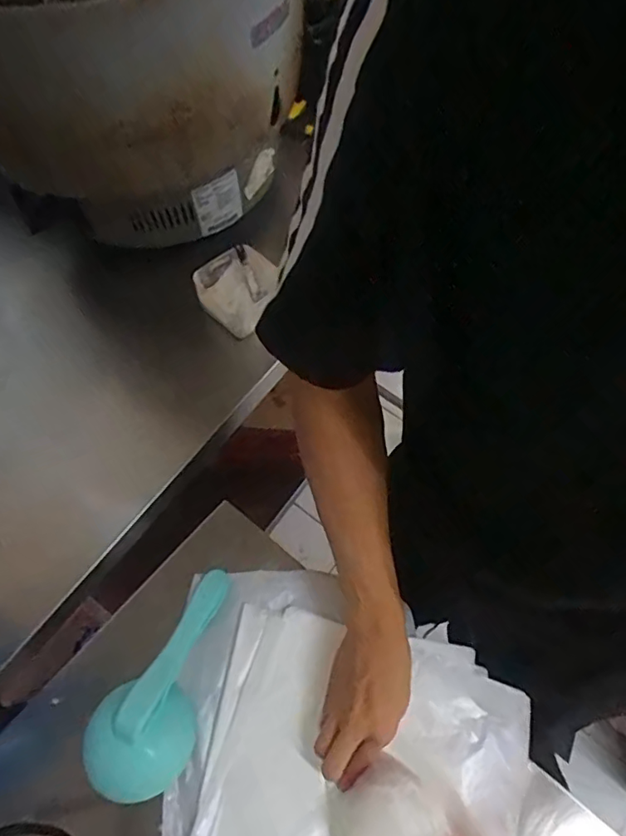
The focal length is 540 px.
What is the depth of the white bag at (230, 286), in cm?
72.7
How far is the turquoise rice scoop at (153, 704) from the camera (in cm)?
50.8
